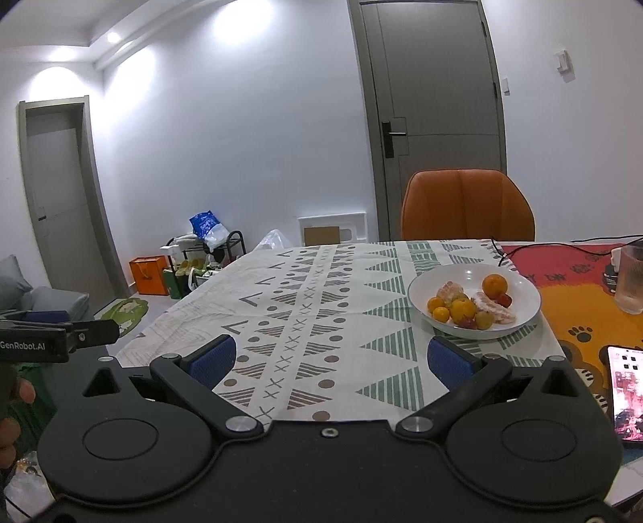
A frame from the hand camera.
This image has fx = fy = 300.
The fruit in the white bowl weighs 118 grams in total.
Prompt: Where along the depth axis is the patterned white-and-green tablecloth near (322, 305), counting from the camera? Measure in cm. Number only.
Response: 51.1

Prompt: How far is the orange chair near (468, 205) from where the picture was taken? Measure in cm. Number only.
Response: 94.2

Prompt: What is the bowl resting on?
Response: A table with a patterned tablecloth

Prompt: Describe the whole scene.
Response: A black gripper with blue pads is in front of a table covered with a patterned cloth, where a white bowl holds small fruits. An orange-brown chair stands behind the table, and a phone with a lit screen and a clear cup are on the right. In the background are white walls, two grey doors and some items gathered near the wall.

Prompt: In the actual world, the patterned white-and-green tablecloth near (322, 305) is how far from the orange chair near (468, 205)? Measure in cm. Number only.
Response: 70.9

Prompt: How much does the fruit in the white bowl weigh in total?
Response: 118 grams

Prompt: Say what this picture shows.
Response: A gripper with blue pads faces a dining table that holds a white bowl of fruit, in a room with white walls and grey doors.

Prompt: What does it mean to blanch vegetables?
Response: Boil them briefly, then cool them in ice water

